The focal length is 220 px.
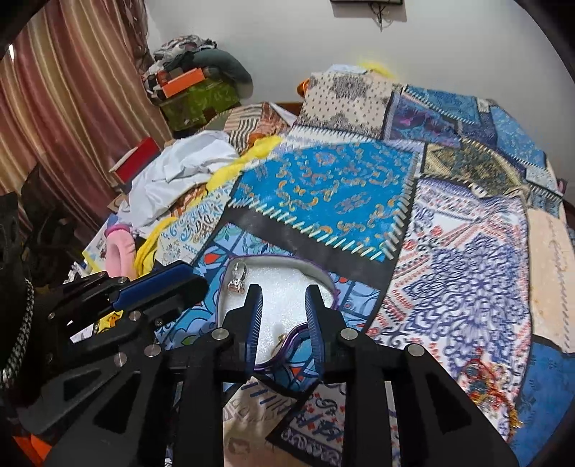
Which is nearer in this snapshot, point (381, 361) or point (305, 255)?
point (381, 361)

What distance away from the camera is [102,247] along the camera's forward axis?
2.129 ft

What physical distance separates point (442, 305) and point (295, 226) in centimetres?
16.7

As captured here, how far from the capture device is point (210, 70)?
1114 mm

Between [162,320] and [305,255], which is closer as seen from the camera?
[162,320]

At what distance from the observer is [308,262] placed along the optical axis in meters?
0.182

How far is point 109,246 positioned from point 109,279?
0.587 m

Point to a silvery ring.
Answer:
[238, 276]

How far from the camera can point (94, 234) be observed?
1.238 m

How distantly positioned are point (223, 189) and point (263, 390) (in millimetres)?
254

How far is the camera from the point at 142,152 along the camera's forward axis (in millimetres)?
908

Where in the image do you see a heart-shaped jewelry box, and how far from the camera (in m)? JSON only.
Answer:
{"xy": [284, 287], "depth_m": 0.185}

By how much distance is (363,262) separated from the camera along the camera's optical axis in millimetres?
205

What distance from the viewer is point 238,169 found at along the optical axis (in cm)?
42.9

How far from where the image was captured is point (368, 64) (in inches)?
36.77

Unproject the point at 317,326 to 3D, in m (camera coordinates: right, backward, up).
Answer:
(0.016, -0.089, -0.038)

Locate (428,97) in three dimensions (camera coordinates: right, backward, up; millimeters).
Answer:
(439, -445, 415)

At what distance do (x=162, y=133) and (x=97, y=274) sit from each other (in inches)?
68.54

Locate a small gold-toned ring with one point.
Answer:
[281, 337]

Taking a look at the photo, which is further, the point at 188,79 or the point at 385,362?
the point at 188,79
